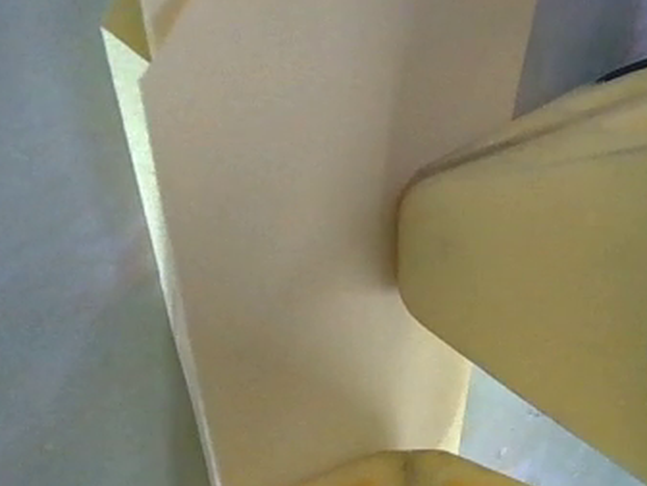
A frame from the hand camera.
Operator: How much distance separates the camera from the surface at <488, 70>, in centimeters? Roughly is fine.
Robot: ~9cm
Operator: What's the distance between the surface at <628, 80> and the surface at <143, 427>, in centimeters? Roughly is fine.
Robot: ~7cm
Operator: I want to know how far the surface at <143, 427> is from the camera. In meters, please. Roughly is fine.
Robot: ~0.07m
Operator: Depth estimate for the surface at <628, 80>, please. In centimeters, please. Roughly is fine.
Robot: ~9cm
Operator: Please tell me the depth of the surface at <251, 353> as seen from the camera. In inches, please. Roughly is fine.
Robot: ~3in
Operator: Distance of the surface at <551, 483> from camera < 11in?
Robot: yes
